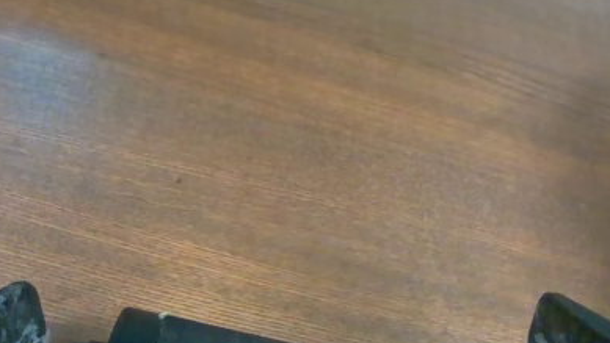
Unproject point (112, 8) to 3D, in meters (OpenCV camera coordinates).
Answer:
(-0.163, -0.138, 0.417)

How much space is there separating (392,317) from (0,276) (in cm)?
25.5

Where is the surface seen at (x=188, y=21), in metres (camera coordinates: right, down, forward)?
(-0.101, -0.131, 0.435)

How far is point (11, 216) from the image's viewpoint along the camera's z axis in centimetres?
32.3

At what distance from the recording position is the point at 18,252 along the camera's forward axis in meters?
0.315

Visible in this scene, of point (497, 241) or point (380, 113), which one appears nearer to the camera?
point (497, 241)

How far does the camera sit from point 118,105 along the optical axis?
0.379m

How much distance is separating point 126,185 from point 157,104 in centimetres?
7.2

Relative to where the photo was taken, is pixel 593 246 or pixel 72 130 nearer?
pixel 72 130

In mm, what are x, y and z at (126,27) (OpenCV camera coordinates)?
(-149, -120, 412)

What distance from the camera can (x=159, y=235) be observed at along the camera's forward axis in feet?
1.132

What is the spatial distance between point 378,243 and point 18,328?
0.321 metres

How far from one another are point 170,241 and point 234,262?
0.045 meters

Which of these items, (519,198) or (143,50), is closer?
(143,50)

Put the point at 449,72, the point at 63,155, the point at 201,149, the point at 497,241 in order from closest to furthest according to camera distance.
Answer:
the point at 63,155, the point at 201,149, the point at 497,241, the point at 449,72

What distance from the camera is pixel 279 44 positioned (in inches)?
17.78

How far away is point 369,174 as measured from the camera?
16.34 inches

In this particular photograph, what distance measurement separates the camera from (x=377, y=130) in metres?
0.437

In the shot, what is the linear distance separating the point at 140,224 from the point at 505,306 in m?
0.276

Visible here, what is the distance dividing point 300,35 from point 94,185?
0.226 meters

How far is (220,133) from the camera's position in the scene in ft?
1.289

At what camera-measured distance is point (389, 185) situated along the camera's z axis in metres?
0.416

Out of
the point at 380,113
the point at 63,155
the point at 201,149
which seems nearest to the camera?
the point at 63,155
